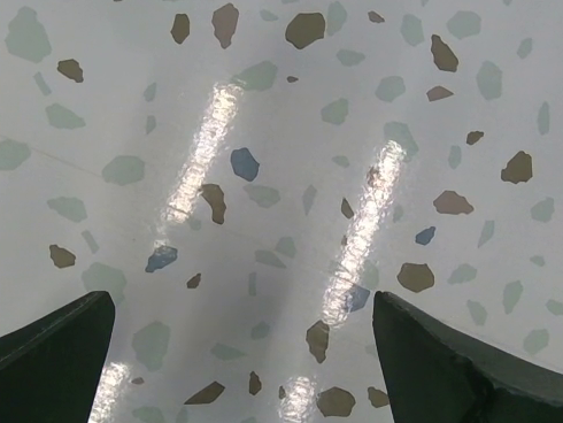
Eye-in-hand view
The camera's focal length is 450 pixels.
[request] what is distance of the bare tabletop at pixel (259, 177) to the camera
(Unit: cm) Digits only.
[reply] 20.8
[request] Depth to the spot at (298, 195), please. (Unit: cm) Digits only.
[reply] 21.0
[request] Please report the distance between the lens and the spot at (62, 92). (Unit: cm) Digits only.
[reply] 19.4
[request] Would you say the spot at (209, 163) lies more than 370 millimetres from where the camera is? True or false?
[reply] false
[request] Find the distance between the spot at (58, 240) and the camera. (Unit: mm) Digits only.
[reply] 191
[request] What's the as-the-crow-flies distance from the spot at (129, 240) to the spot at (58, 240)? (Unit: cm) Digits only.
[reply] 3.0
